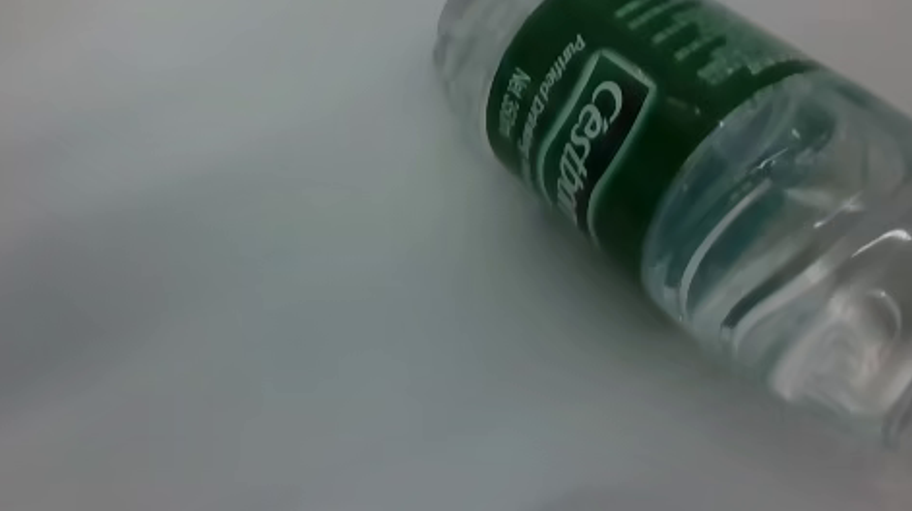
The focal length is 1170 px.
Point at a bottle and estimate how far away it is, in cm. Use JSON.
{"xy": [792, 219], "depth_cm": 22.0}
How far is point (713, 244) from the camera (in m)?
0.23
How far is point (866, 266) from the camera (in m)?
0.21
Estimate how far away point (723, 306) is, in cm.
23.1
